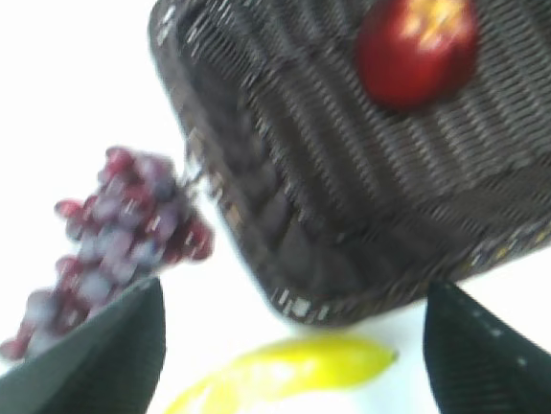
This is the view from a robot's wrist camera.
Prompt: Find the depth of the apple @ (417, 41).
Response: Measured from the camera, the apple @ (417, 41) is 278 millimetres away.

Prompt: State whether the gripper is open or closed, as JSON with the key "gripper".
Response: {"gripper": "open"}

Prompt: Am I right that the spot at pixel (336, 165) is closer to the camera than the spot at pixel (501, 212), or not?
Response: nope

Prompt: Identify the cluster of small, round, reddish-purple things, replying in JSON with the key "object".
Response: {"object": "bunch of grapes"}

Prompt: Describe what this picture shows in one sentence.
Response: A blurry view from a gripper's camera shows a black basket with a red apple in it, with a bunch of dark grapes and a yellow banana-like object beside it on a bright white surface.

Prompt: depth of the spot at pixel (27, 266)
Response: In camera coordinates, the spot at pixel (27, 266) has a depth of 312 millimetres.

